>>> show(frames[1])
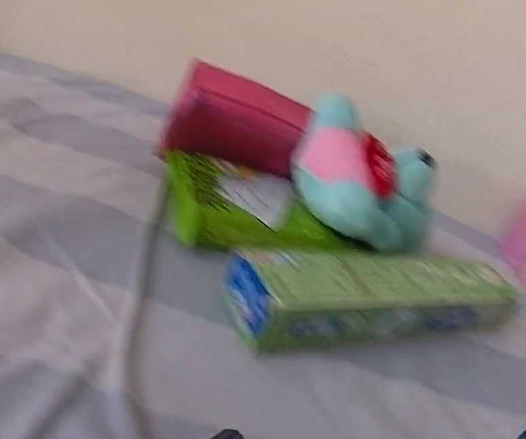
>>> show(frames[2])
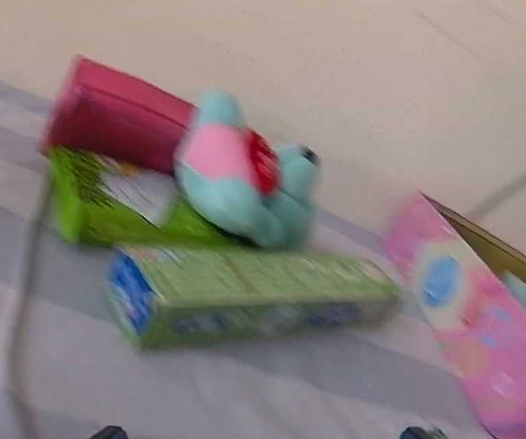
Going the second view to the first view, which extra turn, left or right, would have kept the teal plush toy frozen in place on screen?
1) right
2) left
1

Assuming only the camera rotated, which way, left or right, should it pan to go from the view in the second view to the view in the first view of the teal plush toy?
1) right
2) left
2

